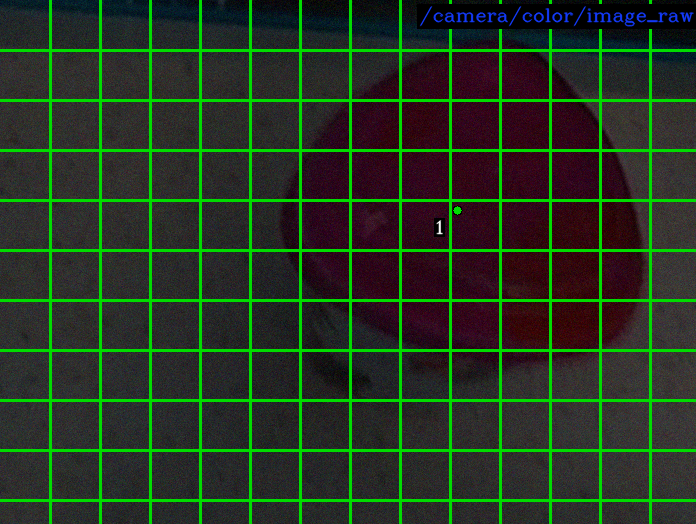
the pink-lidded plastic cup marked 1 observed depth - 285mm
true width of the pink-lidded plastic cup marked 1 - 94mm
